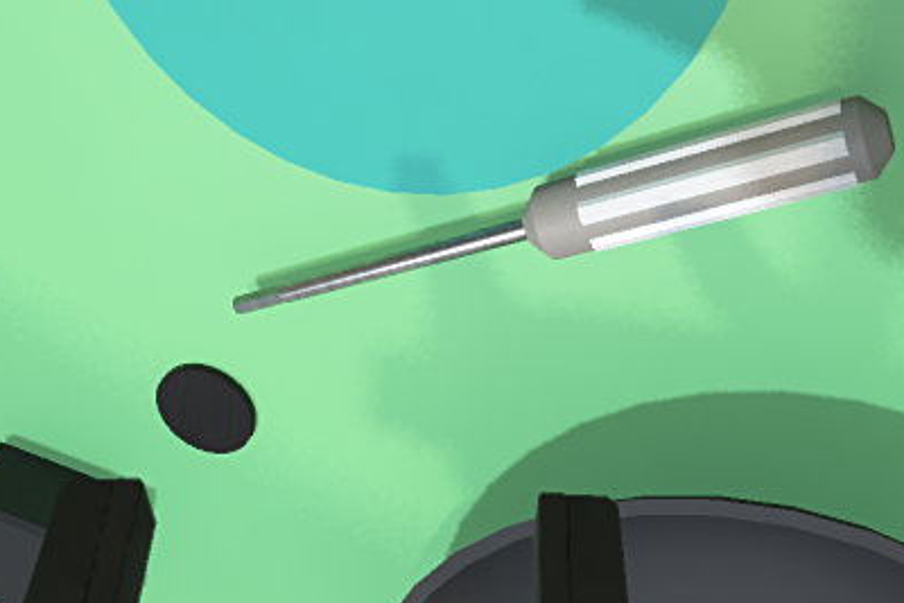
fingertip-to-screwdriver distance - 8 cm.
the coin at (206,407) lateral offset from jaws - Left: 4 cm.
camera-to-coin at (206,407) distance - 23 cm.
the block offset from fingertips along pointing direction - 7 cm.
the block L/R of the gripper - Left.
measured depth of point (419,459) - 23 cm.
